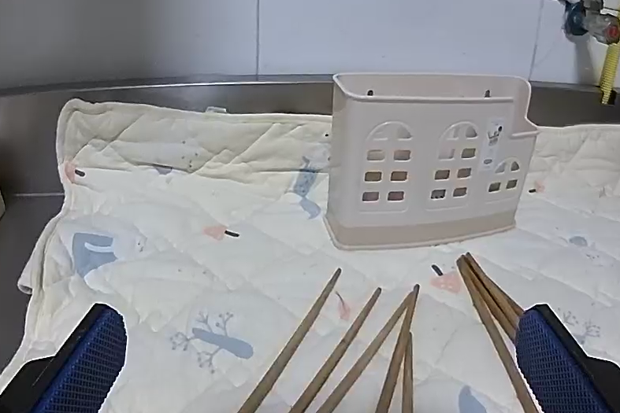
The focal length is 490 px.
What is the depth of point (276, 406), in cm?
27.7
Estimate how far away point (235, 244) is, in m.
0.423
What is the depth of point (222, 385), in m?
0.288
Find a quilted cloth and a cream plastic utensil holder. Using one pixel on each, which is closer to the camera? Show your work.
Quilted cloth: pixel (187, 223), depth ~ 44.2 cm
Cream plastic utensil holder: pixel (432, 152), depth ~ 39.7 cm
Comparison: 39.7 < 44.2
Closer: cream plastic utensil holder
